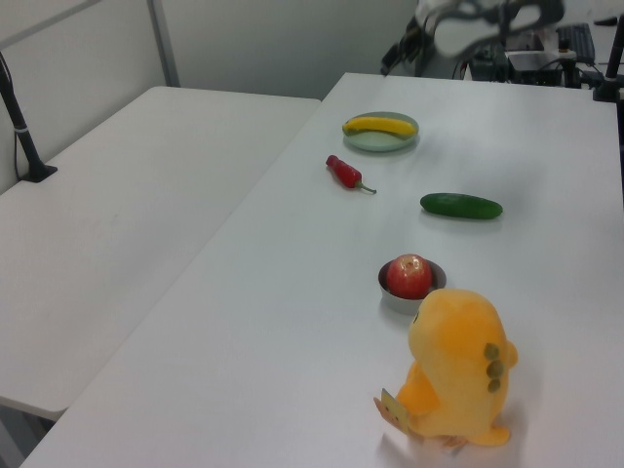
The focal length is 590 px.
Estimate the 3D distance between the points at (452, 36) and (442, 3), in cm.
12.8
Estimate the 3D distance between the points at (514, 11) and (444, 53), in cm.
15.8
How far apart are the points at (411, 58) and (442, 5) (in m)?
0.24
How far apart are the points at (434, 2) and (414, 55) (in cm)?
22.4
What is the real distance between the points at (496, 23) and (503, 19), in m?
0.01
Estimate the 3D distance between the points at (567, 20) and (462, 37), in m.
0.18
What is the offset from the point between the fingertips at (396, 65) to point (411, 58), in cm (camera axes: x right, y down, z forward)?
3.9, -2.2, 1.0
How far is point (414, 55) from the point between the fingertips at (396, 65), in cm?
5.1
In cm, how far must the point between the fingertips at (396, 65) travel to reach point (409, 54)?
8.6
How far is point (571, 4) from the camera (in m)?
0.98
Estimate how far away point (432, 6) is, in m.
1.22
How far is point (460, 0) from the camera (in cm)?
117.7
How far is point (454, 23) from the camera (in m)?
1.11
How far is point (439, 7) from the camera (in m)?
1.21
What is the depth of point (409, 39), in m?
1.32
